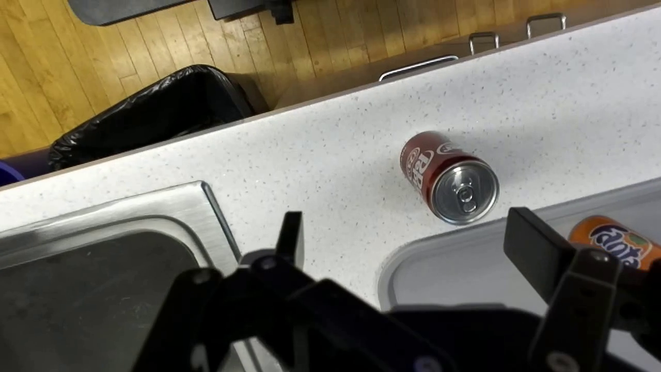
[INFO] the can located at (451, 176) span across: 0.05 meters
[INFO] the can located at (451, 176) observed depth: 0.30 meters
